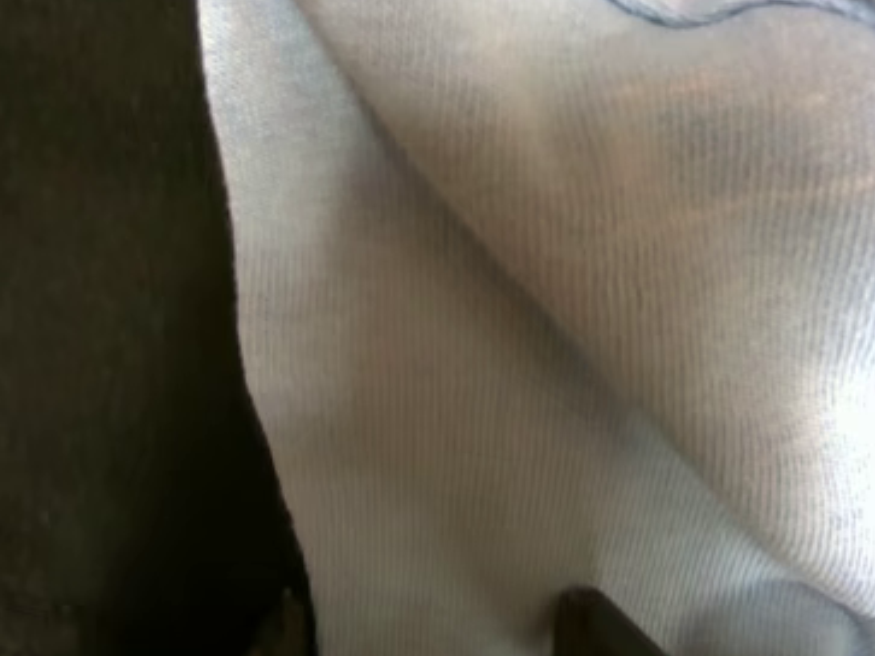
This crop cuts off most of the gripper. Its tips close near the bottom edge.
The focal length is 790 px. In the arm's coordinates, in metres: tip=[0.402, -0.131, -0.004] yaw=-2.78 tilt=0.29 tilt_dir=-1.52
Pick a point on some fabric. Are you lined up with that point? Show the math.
Fabric: at (719, 186)
Where the gripper would land: (425, 628)
Gap right in the image ≈ 0.023 m
Gap up in the image ≈ 0.052 m
Image right, in the arm's axes = (cos(yaw), sin(yaw)) = (cos(-2.78), sin(-2.78)) = (-0.935, -0.354)
Image up, in the arm's axes = (-sin(yaw), cos(yaw)) = (0.354, -0.935)
Move = gap right · image right + gap up · image up = 0.023 · (-0.935, -0.354) + 0.052 · (0.354, -0.935) = (-0.003, -0.057) m
New position = tip + move = (0.402, -0.131) + (-0.003, -0.057) = (0.399, -0.188) m
Length of the move = √((-0.003)² + (-0.057)²) = 0.057 m
Lined up (within 0.02 m)? 0.057 ≥ 0.02, so no
